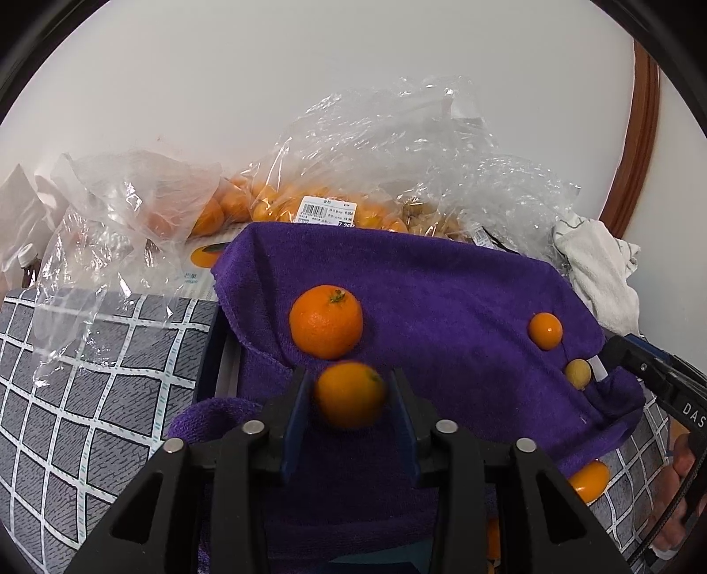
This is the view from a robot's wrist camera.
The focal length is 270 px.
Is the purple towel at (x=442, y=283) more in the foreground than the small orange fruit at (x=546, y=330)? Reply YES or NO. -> NO.
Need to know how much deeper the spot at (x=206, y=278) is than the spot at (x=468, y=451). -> Approx. 13.5cm.
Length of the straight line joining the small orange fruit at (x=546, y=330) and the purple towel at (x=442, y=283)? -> Approx. 10.5cm.
